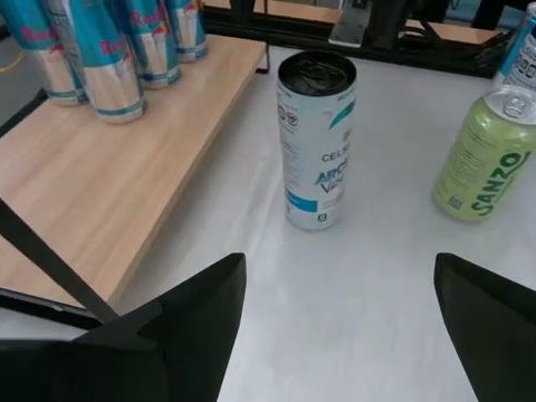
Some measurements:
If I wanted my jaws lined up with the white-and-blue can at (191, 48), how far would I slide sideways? left 5.8 inches
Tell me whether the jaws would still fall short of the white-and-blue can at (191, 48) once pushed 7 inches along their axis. yes
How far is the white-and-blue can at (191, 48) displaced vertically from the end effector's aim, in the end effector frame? up 3.3 inches
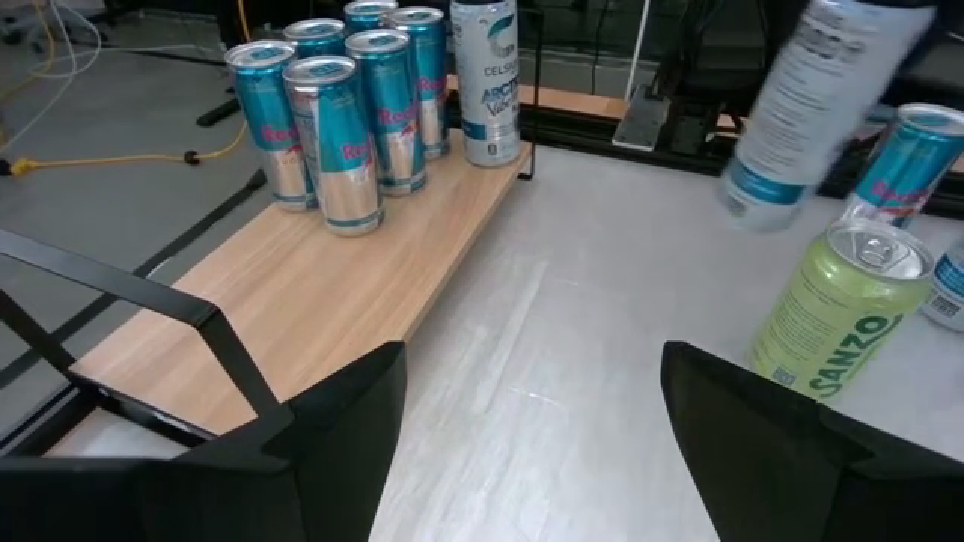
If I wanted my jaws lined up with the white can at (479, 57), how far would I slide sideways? left 0.7 inches
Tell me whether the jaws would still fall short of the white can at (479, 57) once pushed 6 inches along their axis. yes
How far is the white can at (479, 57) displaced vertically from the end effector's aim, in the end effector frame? up 3.5 inches
